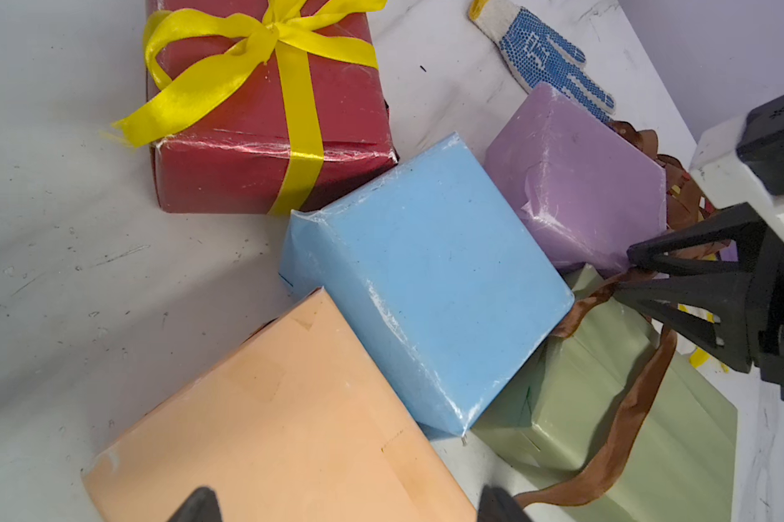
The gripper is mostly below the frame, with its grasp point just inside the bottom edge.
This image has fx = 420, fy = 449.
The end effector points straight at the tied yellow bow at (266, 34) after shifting 4.9 cm left and 9.3 cm up.
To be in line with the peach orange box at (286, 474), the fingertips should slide 3.1 cm left.
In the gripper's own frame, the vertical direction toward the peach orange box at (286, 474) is down.
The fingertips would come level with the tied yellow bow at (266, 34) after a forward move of 19.5 cm.
